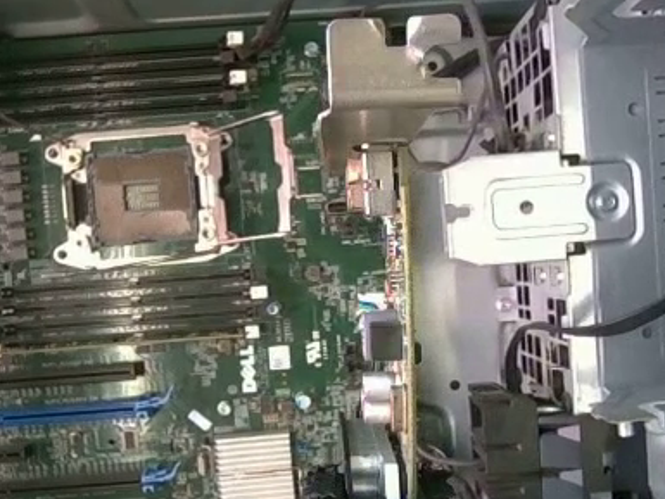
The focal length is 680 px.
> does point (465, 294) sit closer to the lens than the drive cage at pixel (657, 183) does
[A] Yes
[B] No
[B]
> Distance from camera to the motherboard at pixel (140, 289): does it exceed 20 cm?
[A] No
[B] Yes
[B]
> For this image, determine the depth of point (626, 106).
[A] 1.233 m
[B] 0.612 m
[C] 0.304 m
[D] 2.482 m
[C]
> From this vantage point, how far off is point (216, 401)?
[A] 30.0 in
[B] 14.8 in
[B]
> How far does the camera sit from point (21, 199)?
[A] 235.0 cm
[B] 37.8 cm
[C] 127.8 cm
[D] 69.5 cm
[B]
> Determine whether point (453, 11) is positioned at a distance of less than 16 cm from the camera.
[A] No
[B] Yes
[A]
